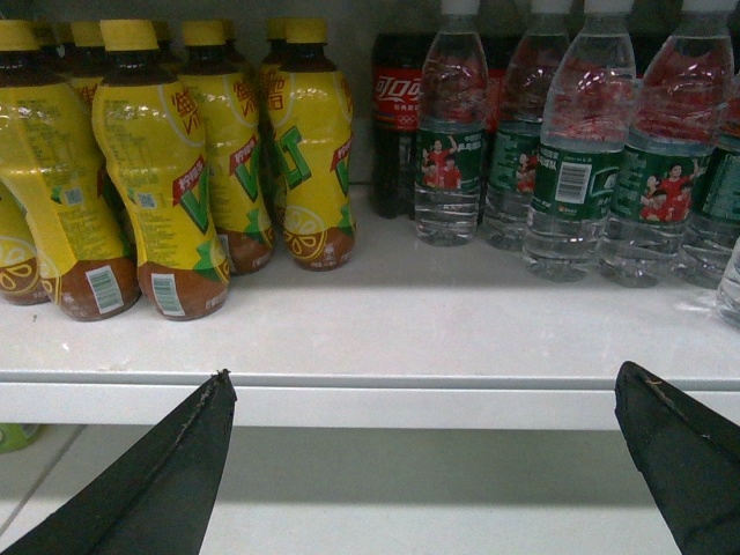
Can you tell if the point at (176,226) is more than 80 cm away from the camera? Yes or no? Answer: No.
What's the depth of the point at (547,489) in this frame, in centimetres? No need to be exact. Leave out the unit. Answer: 51
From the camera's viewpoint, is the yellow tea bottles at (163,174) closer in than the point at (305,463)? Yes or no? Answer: Yes.
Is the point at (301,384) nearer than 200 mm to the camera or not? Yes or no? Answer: No.
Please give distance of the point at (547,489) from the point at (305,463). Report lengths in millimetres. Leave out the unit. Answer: 274
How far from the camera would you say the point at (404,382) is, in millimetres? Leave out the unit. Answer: 309
